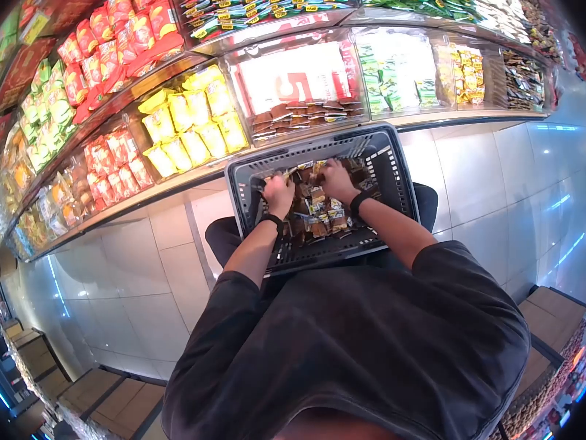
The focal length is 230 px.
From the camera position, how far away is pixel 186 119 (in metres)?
0.478

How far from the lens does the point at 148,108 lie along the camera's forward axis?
46.3 cm

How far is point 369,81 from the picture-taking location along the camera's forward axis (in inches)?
19.62

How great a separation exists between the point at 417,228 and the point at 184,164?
57.3 cm

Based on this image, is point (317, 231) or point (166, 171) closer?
point (166, 171)

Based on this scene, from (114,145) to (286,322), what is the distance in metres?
0.636

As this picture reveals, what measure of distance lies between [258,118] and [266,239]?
0.310 m

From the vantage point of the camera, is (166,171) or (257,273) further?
(166,171)

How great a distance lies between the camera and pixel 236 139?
0.521m

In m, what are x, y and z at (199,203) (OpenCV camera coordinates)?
(-0.516, -0.090, 1.172)

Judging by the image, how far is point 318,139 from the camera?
0.563 m

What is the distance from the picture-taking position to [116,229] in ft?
3.704

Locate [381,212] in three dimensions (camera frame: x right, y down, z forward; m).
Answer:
(0.192, -0.015, 0.462)

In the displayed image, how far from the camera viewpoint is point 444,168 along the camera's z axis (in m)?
1.071

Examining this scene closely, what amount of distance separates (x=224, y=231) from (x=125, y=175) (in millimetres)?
366

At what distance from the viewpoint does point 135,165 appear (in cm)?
51.0

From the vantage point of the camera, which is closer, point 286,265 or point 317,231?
point 286,265

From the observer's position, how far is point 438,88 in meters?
0.510

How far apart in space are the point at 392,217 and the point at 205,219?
1.013 metres

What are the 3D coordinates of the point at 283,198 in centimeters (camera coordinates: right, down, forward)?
(-2.7, -5.8, 60.4)

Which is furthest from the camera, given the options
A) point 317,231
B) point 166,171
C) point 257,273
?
point 317,231

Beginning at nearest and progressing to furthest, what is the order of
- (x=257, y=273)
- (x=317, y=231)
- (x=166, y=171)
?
1. (x=257, y=273)
2. (x=166, y=171)
3. (x=317, y=231)

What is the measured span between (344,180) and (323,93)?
25.5 cm
